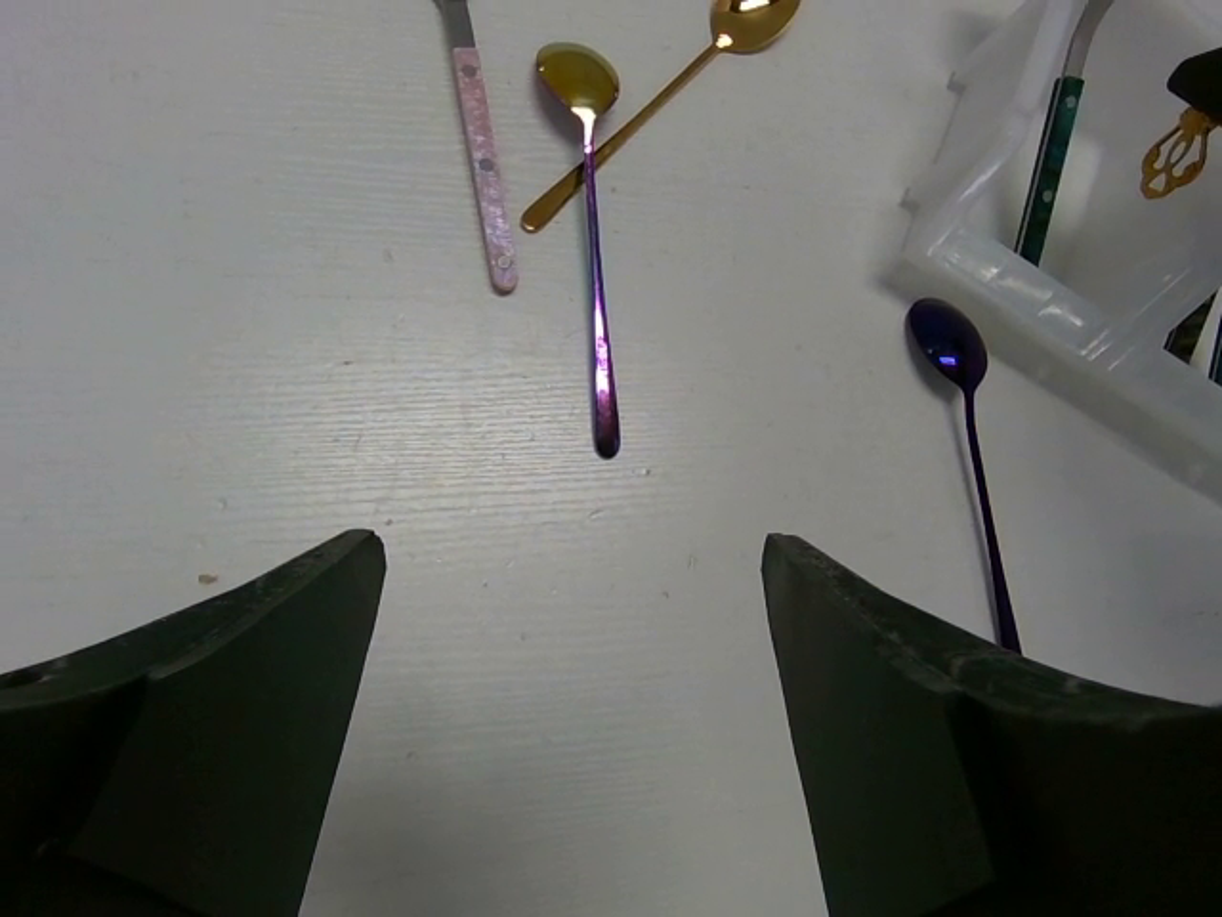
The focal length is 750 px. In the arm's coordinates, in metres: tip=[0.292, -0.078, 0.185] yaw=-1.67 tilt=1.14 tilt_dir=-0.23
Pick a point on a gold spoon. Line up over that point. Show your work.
Gold spoon: at (745, 29)
Going straight down, the gripper lands at: (467, 597)
Offset right in the image: about 0.126 m
Offset up in the image: about 0.292 m
Image right, in the arm's axes = (cos(yaw), sin(yaw)) = (cos(-1.67), sin(-1.67)) = (-0.099, -0.995)
Image up, in the arm's axes = (-sin(yaw), cos(yaw)) = (0.995, -0.099)
Move = offset right * image right + offset up * image up = 0.126 * (-0.099, -0.995) + 0.292 * (0.995, -0.099) = (0.278, -0.154) m
Target = tip + move = (0.292, -0.078) + (0.278, -0.154) = (0.570, -0.232) m
Distance to move = sqrt(0.278^2 + (-0.154)^2) = 0.318 m
Lined up before moving (within 0.02 m)? 0.318 >= 0.02, so no
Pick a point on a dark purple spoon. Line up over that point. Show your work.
Dark purple spoon: at (944, 333)
Going straight down, the gripper lands at: (467, 597)
Offset right in the image: about 0.233 m
Offset up in the image: about 0.138 m
Image right, in the arm's axes = (cos(yaw), sin(yaw)) = (cos(-1.67), sin(-1.67)) = (-0.099, -0.995)
Image up, in the arm's axes = (-sin(yaw), cos(yaw)) = (0.995, -0.099)
Move = offset right * image right + offset up * image up = 0.233 * (-0.099, -0.995) + 0.138 * (0.995, -0.099) = (0.114, -0.245) m
Target = tip + move = (0.292, -0.078) + (0.114, -0.245) = (0.406, -0.323) m
Distance to move = sqrt(0.114^2 + (-0.245)^2) = 0.270 m
Lined up before moving (within 0.02 m)? 0.270 >= 0.02, so no
